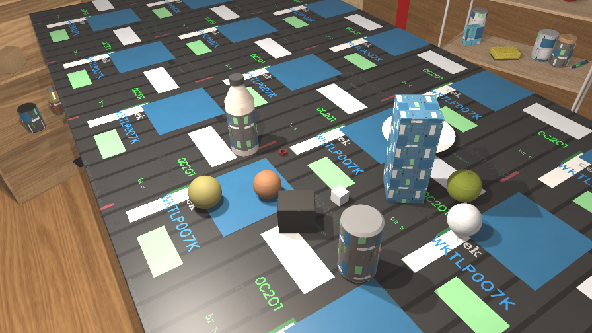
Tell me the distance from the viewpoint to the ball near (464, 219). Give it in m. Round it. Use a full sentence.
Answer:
The z-distance from the camera to the ball near (464, 219) is 0.72 m.
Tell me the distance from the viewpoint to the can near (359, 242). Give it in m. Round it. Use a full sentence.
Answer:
The z-distance from the camera to the can near (359, 242) is 0.62 m.
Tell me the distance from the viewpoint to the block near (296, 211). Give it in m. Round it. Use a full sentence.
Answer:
The z-distance from the camera to the block near (296, 211) is 0.73 m.
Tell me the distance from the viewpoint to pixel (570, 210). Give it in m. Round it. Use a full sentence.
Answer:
The z-distance from the camera to pixel (570, 210) is 0.80 m.
